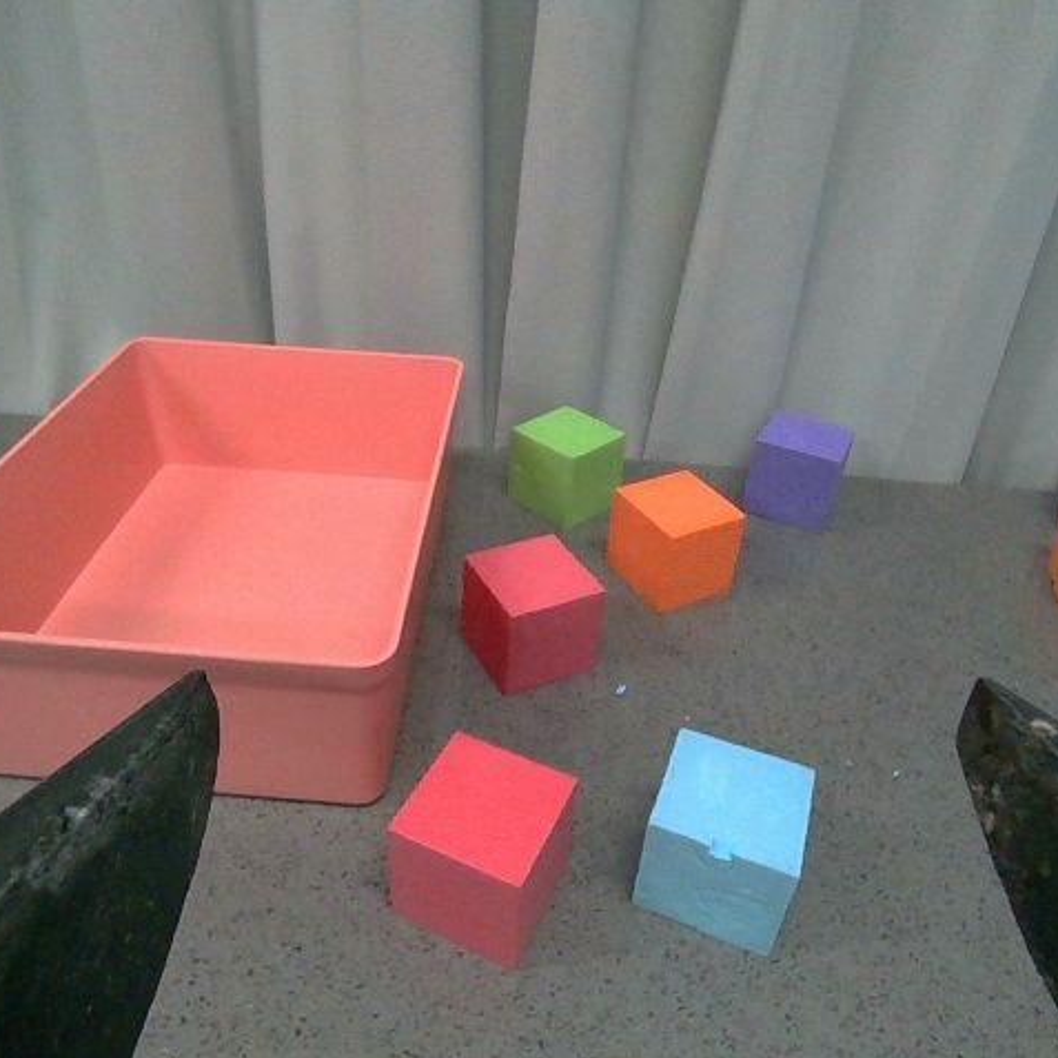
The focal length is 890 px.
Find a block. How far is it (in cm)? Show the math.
Pixel: (480, 837)
Edge pixels: (436, 931), (524, 757)
Apparent size = √((524 − 436)² + (931 − 757)²) = 195 px
Physical size ≈ 8.0 cm
Depth = focal length × physical size / apparent size = 890 × 8.0 / 195 = 36.5 cm
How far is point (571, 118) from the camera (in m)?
0.606
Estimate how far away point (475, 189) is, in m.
0.647
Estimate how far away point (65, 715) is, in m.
0.393
